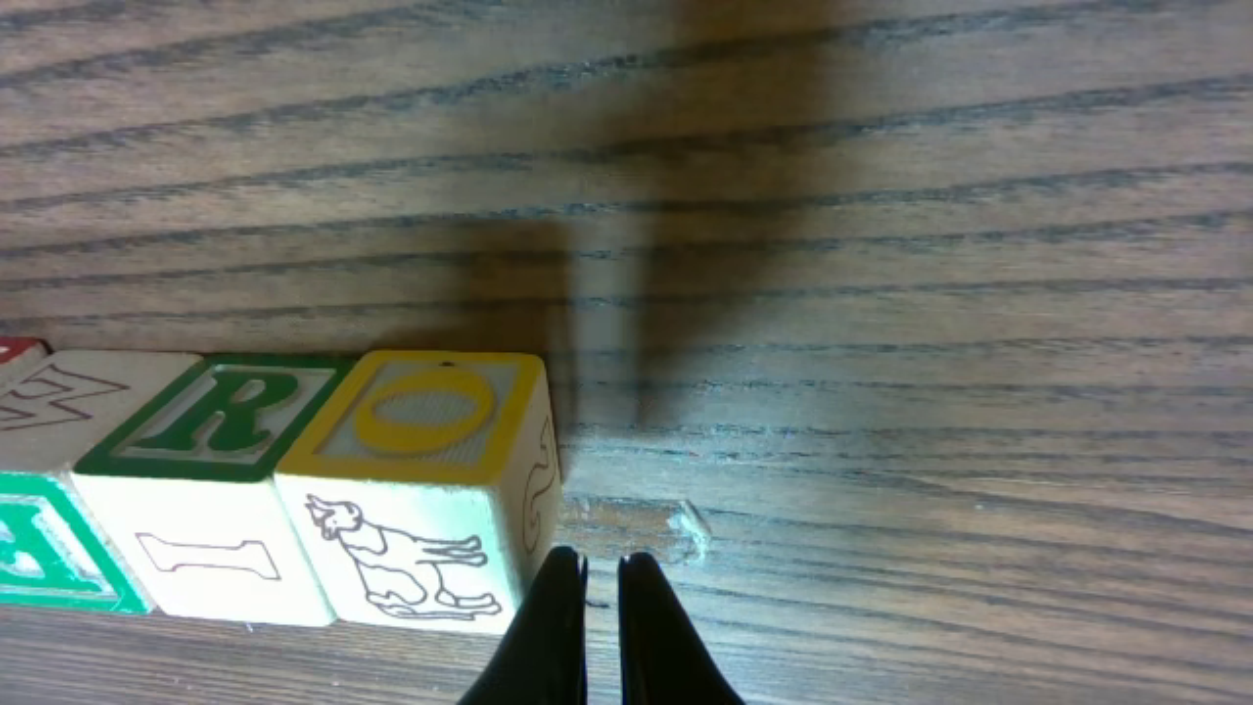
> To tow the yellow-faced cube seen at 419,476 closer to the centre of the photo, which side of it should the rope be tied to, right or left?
right
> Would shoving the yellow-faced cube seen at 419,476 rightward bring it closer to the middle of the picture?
yes
